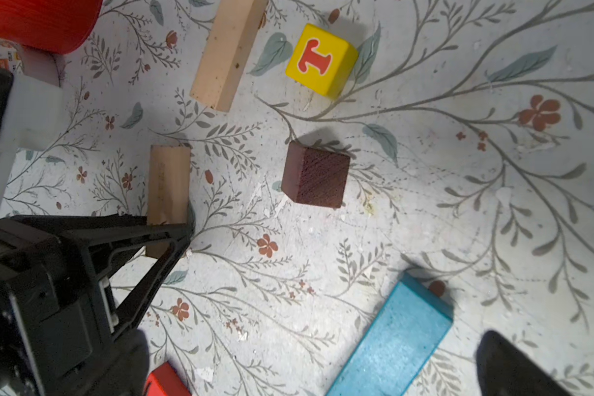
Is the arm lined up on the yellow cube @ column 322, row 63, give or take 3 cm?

No

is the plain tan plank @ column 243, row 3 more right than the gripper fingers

No

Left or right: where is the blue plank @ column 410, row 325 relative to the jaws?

Right

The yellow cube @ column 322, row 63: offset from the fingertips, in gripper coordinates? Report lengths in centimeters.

0.7 cm to the right / 5.1 cm up / 11.8 cm forward

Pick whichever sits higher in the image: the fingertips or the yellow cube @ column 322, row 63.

The yellow cube @ column 322, row 63

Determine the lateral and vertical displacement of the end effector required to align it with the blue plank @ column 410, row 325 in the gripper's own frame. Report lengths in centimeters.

4.9 cm to the right / 5.3 cm down

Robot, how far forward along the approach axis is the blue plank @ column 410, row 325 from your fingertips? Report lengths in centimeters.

~4.9 cm

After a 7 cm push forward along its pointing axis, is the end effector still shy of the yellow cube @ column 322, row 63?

Yes

